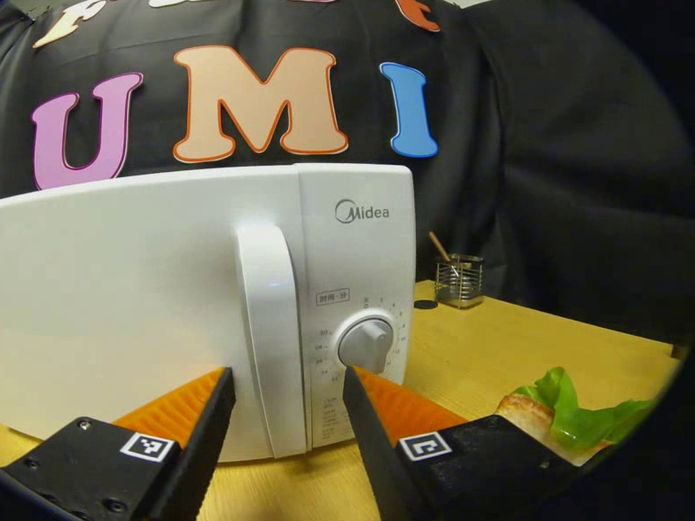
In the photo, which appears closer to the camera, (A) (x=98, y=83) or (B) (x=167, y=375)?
(B) (x=167, y=375)

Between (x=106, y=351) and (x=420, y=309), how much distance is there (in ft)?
1.666

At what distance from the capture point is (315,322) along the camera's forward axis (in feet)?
0.463

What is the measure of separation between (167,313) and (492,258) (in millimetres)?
859

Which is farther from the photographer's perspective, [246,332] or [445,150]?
[445,150]

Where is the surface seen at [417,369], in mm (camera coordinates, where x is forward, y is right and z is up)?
(331, 94, -154)

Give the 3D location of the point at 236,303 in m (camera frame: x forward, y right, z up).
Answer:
(0.123, -0.051, -0.023)

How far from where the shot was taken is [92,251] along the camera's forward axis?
3.50 inches

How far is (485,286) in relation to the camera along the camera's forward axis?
81.2cm

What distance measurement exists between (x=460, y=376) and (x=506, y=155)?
0.677m

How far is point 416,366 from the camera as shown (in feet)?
1.108

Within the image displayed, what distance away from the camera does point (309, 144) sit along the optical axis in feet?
1.596

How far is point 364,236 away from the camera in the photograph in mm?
144

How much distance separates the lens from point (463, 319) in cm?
47.5

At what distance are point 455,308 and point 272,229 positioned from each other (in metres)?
0.488

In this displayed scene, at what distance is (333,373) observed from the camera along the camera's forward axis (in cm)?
15.1

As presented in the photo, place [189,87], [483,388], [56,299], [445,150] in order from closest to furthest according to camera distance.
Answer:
[56,299] < [483,388] < [189,87] < [445,150]

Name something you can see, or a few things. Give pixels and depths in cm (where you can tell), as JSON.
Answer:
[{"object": "green lettuce leaf", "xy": [562, 416]}, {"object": "wooden table", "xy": [518, 341], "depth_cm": 37.4}, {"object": "dial", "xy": [365, 343], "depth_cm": 15.2}, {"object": "white microwave", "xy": [110, 306], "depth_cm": 9.7}]
